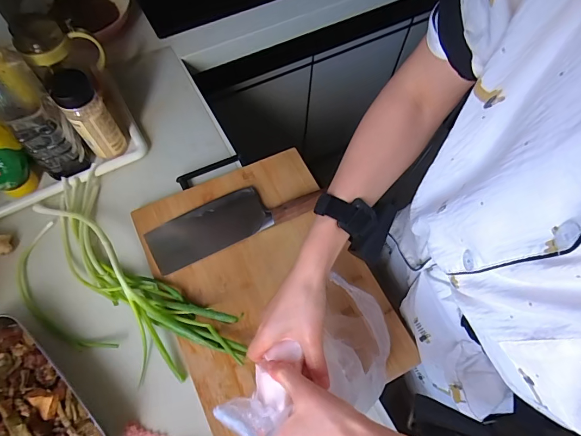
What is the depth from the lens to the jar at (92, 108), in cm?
58.9
